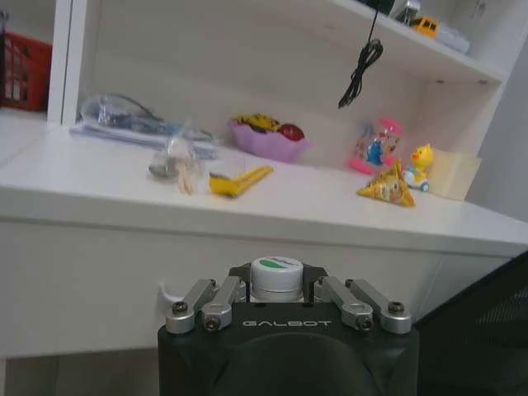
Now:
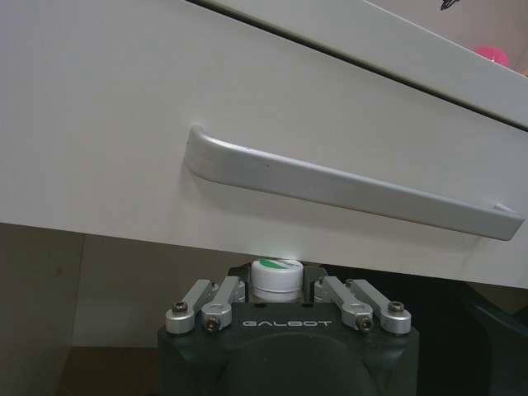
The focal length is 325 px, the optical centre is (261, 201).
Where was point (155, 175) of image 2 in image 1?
[141, 312]
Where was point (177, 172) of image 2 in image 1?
[153, 308]
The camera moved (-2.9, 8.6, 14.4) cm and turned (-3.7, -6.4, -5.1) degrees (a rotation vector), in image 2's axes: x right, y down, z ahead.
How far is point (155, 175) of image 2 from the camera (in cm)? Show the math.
Match in image 1: (141, 312)
Lens distortion: small
Corrected for the turn = (141, 312) rotated by (3.7, 6.4, 5.1) degrees = (175, 277)
Shift in y = 277 − 175 = 102 px
Pixels from centre = 277 − 201 = 76 px
Depth = (focal length × move down − pixels from centre × move ahead) / shift = (325 × 8.6 − 76 × 14.4) / 102 = (2795 − 1094.4) / 102 = 1700.6 / 102 = 16.7 cm
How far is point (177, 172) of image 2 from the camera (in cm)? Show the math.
Match in image 1: (153, 308)
Lens distortion: small
Corrected for the turn = (153, 308) rotated by (3.7, 6.4, 5.1) degrees = (186, 274)
Shift in y = 274 − 172 = 102 px
Pixels from centre = 274 − 201 = 73 px
Depth = (focal length × move down − pixels from centre × move ahead) / shift = (325 × 8.6 − 73 × 14.4) / 102 = (2795 − 1051.2) / 102 = 1743.8 / 102 = 17.1 cm
